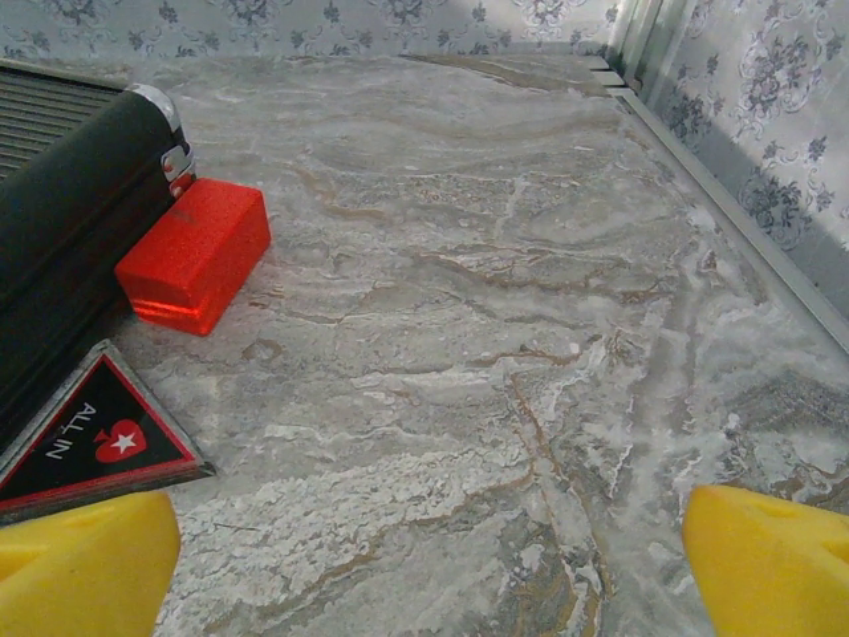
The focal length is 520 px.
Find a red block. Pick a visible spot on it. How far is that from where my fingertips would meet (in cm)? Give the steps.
Where the fingertips would meet: pixel (432, 515), depth: about 9.3 cm
Red block: pixel (187, 268), depth: about 18.6 cm
Forward = object depth - fingertip depth = 18.6 - 9.3 = 9.3 cm
Right of the fingertips: about -8.7 cm
Down from the fingertips: about -5.4 cm
Straight-line distance = sqrt(forward^2 + right^2 + down^2) = sqrt(9.3^2 + (-8.7)^2 + (-5.4)^2) = 13.8 cm
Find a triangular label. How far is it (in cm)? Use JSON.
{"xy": [108, 438], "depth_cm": 16.5}
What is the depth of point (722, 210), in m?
0.283
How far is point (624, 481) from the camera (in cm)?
17.5
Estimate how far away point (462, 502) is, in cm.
16.7
